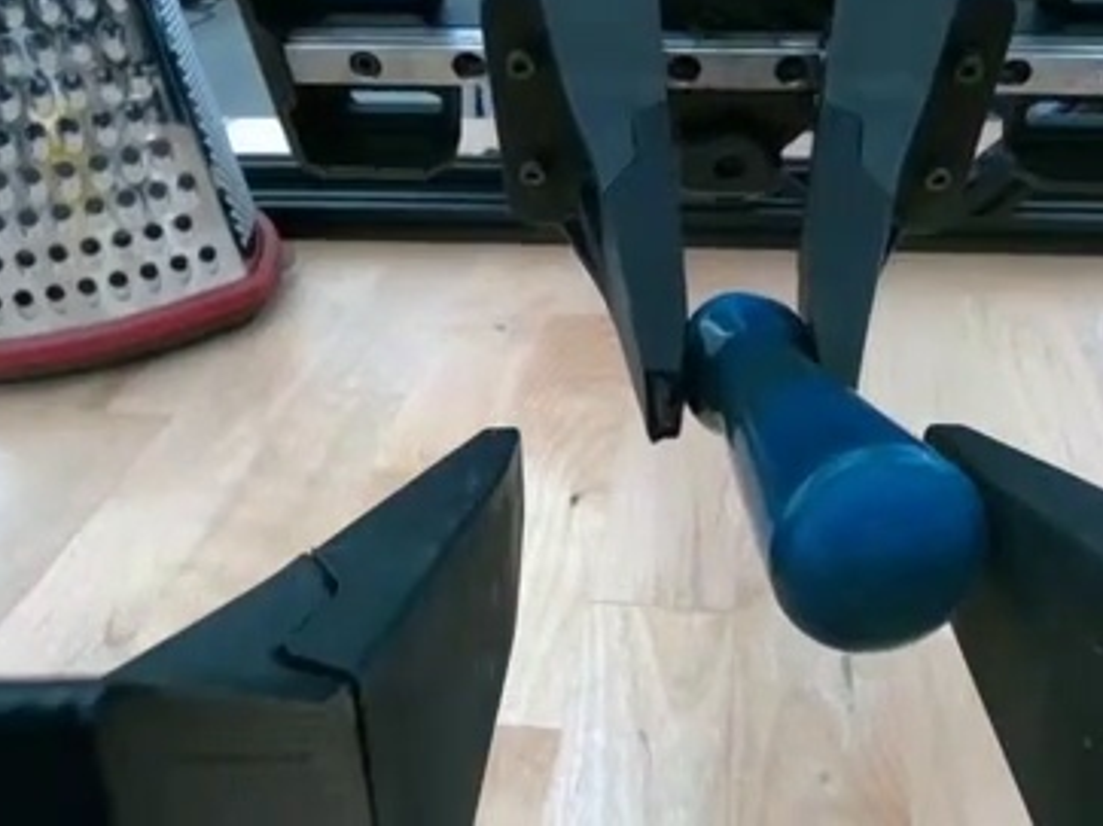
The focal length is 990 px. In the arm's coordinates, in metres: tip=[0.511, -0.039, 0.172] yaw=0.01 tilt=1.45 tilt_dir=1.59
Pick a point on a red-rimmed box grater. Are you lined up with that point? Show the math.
Red-rimmed box grater: pixel (92, 236)
Going straight down, the gripper lands at: (717, 459)
Gap right in the image ≈ -0.241 m
Gap up in the image ≈ 0.290 m
Image right, in the arm's axes = (cos(yaw), sin(yaw)) = (cos(0.01), sin(0.01)) = (1.000, 0.010)
Image up, in the arm's axes = (-sin(yaw), cos(yaw)) = (-0.010, 1.000)
Move = gap right × image right + gap up × image up = -0.241 × (1.000, 0.010) + 0.290 × (-0.010, 1.000) = (-0.244, 0.288) m
New position = tip + move = (0.511, -0.039) + (-0.244, 0.288) = (0.267, 0.249) m
Distance to move = √((-0.244)² + 0.288²) = 0.377 m
Lined up (within 0.02 m)? 0.377 ≥ 0.02, so no
